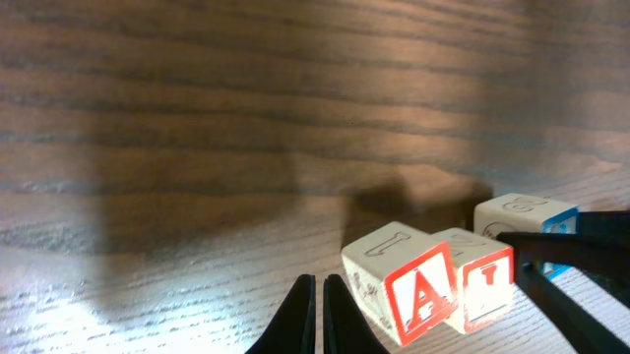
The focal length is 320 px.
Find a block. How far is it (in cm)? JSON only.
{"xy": [397, 260], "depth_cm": 11.2}
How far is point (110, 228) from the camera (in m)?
0.097
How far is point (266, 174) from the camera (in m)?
0.116
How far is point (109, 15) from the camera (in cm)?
9.1
